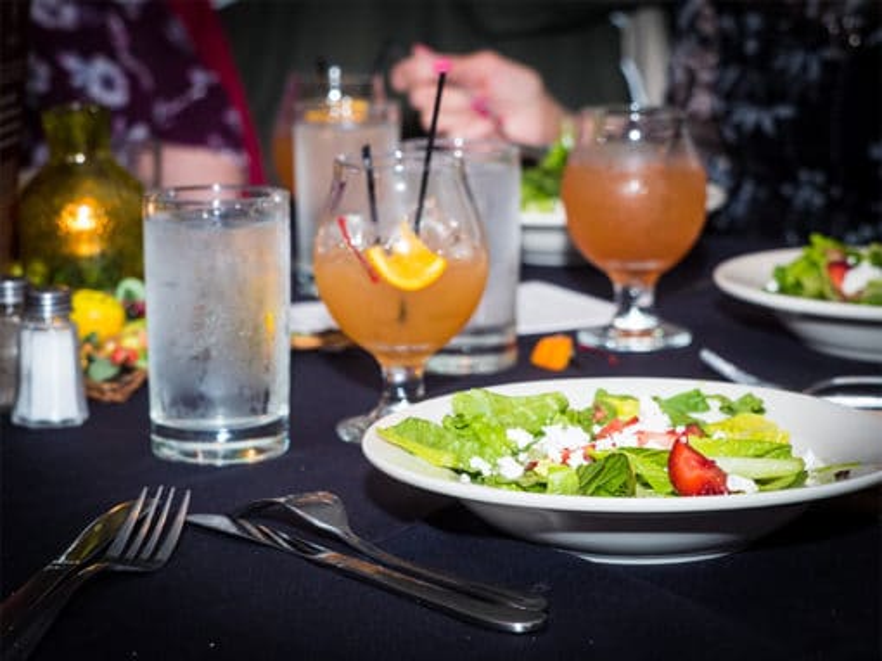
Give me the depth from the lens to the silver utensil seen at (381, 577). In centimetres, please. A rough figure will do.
Approximately 94 centimeters.
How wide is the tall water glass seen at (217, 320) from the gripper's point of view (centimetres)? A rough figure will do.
Approximately 7 centimeters.
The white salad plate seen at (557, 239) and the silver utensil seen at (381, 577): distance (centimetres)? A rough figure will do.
Estimated: 72 centimeters.
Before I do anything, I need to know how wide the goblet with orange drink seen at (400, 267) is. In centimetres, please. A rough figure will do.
That'd be about 10 centimeters.
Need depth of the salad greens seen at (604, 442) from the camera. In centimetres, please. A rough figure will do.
Close to 100 centimeters.
